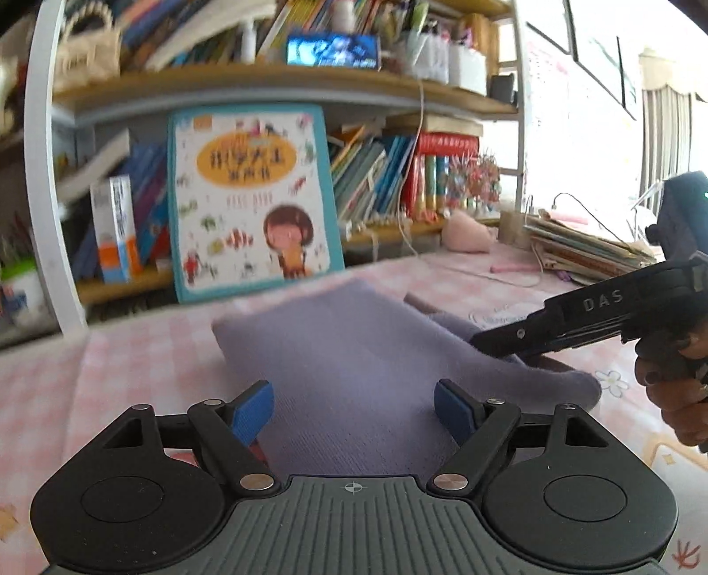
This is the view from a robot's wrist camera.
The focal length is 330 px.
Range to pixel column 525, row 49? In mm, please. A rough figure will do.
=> The depth is 546 mm.
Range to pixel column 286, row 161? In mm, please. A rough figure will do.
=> The depth is 449 mm.
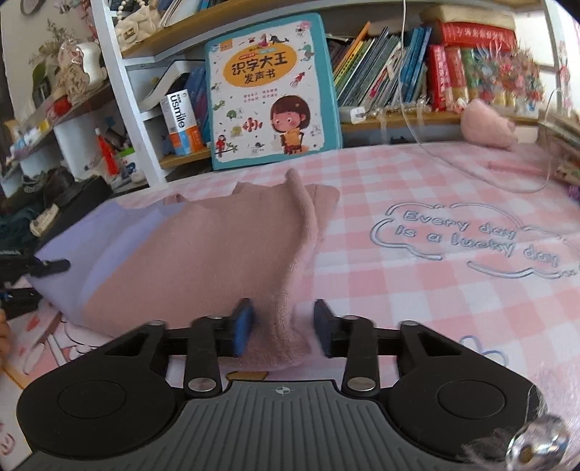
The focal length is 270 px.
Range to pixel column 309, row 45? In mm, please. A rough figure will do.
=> The depth is 384 mm.
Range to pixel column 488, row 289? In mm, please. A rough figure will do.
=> The depth is 143 mm.
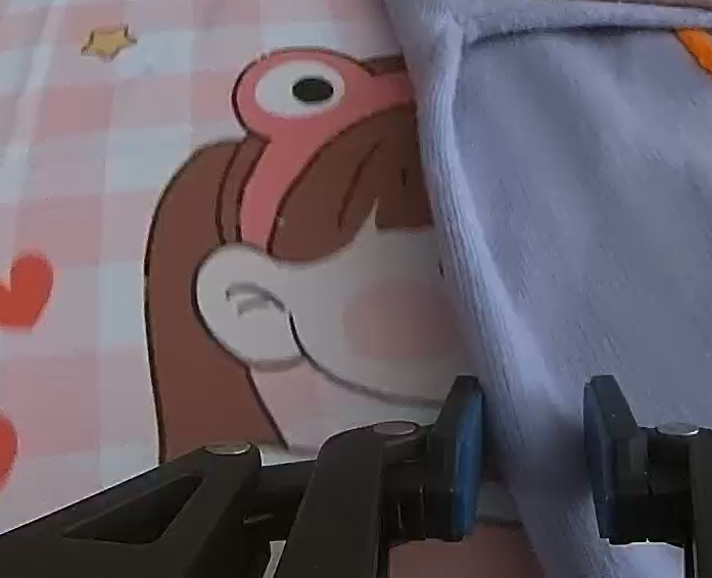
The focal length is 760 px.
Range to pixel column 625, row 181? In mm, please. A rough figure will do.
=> The depth is 203 mm.
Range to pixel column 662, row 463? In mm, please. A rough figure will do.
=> The depth is 95 mm.
